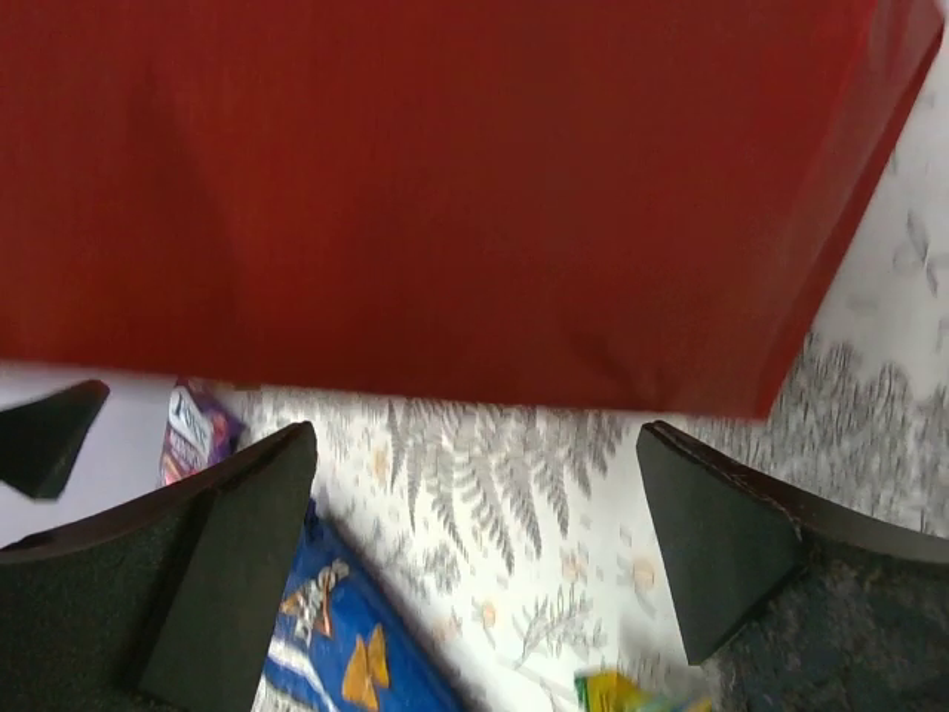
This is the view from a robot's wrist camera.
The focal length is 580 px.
### Relative to the hand, does the green packet fall on the left or right? Answer in a sentence.
For the green packet, it's right.

